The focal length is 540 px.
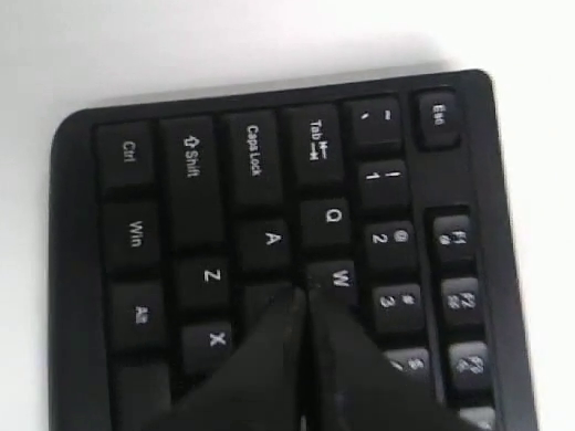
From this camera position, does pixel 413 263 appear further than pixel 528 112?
No

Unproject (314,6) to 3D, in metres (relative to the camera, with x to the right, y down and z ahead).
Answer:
(0.009, -0.073, 0.188)

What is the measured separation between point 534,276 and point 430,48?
0.086 meters

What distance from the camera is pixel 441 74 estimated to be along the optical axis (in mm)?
170

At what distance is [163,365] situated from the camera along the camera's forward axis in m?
0.161

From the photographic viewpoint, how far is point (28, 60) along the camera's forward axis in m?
0.182

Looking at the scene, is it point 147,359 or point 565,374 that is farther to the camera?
point 565,374

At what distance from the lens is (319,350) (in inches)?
3.46

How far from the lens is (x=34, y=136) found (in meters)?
0.180

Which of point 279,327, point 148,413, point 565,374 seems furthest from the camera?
point 565,374

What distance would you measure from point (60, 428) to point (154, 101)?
10.5cm

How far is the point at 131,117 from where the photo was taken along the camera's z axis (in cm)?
16.9

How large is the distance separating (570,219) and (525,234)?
0.016m

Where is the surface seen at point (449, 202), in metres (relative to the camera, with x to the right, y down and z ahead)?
(0.050, -0.004, 0.166)

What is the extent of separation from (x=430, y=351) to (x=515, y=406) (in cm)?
3.0

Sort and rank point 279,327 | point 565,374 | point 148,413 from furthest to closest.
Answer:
point 565,374
point 148,413
point 279,327

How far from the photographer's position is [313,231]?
0.163 m

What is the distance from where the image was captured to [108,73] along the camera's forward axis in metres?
0.183

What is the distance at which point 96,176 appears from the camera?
167 mm

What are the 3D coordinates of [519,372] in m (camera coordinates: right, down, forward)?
(0.069, 0.047, 0.164)

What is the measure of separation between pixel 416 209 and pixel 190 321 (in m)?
0.075

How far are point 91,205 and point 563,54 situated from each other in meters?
0.166

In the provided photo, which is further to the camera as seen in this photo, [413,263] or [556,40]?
[556,40]
